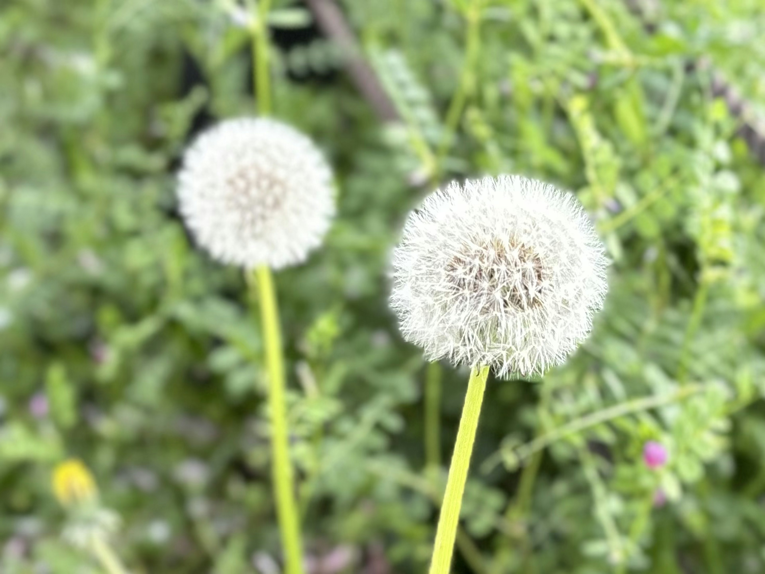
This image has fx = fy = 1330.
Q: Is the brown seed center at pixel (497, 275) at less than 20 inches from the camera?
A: Yes
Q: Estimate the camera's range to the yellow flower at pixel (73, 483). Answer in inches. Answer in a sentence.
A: I'd estimate 17.3 inches.
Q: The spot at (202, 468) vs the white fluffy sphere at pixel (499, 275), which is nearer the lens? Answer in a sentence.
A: It looks like the white fluffy sphere at pixel (499, 275) is nearer.
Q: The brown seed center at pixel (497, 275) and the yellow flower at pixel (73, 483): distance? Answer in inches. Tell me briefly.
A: Roughly 8.9 inches.
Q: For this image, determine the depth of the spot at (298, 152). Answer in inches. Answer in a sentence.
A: The depth is 15.3 inches.
